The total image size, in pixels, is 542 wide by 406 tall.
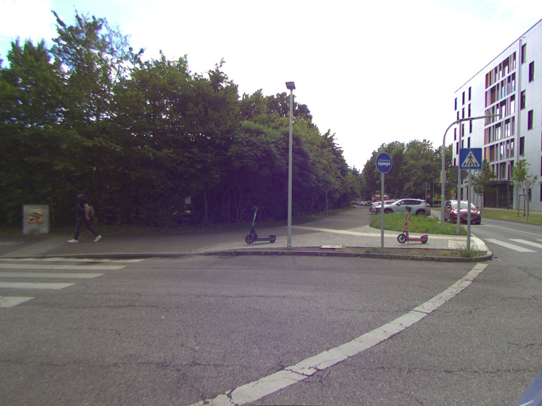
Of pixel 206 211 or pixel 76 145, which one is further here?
pixel 206 211

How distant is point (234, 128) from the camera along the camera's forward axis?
16.2m

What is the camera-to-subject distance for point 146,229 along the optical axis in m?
15.3

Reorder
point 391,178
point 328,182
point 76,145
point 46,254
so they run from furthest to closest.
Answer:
point 391,178, point 328,182, point 76,145, point 46,254

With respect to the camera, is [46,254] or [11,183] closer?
[46,254]

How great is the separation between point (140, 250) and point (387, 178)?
40.8 m

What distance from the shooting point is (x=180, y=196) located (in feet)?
56.3

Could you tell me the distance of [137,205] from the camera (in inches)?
655

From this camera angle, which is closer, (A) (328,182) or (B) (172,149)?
(B) (172,149)

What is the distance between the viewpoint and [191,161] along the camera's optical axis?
50.4 feet

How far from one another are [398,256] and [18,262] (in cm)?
999

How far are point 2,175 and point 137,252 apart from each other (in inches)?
352

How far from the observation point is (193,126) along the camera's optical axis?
1575 cm

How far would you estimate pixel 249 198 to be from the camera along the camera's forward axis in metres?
18.7

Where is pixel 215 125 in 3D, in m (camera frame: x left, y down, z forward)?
(2.51, -3.42, 15.50)

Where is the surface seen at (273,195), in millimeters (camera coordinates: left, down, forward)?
(-179, -452, 19471)

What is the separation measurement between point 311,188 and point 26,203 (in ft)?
53.0

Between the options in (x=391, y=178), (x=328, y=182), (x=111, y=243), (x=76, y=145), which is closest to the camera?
(x=111, y=243)

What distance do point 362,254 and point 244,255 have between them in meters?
3.42

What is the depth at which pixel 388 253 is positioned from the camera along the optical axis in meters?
9.25

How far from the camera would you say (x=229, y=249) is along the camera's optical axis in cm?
1070

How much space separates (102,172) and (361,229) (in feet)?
39.4

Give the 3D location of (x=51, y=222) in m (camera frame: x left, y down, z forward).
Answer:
(9.88, 0.84, 15.67)
